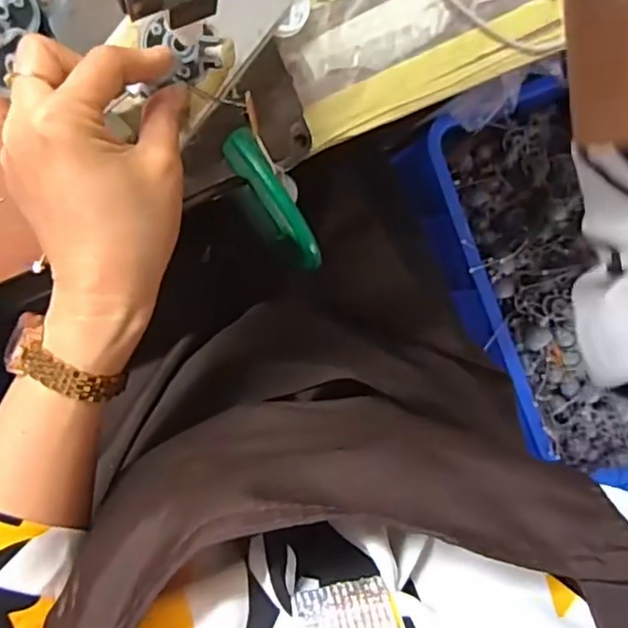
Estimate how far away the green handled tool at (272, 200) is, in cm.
35.6
